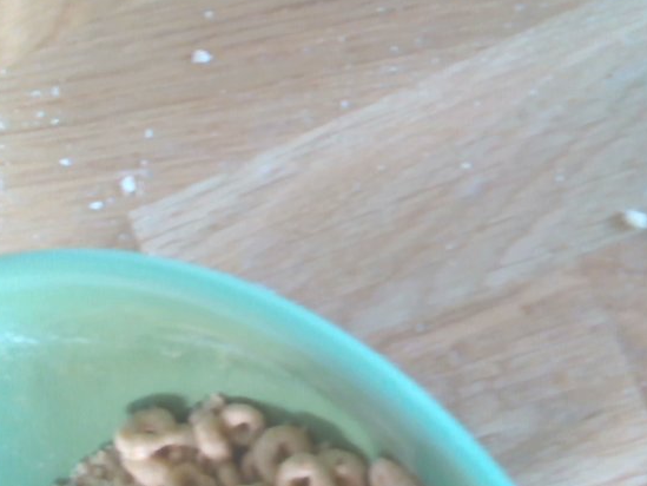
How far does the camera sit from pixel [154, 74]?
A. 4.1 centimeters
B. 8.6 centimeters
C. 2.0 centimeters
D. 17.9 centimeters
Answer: D. 17.9 centimeters
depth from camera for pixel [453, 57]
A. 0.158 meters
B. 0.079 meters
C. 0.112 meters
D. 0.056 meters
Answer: A. 0.158 meters
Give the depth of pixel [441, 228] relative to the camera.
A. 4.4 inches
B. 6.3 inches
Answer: B. 6.3 inches
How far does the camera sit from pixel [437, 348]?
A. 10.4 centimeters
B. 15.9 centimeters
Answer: B. 15.9 centimeters
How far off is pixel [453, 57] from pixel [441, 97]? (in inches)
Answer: 0.4 inches
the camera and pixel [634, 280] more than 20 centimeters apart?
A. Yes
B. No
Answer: B. No
